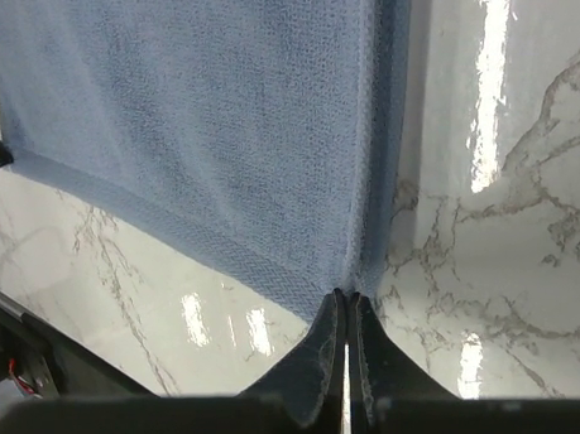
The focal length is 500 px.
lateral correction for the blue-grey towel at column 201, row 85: left
